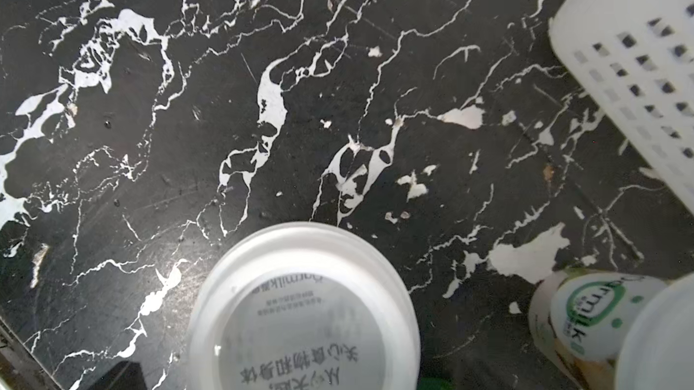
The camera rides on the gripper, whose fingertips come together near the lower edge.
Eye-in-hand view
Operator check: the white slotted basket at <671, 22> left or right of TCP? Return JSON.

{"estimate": "right"}

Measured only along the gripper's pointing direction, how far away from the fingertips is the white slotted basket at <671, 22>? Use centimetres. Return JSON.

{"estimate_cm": 5.7}

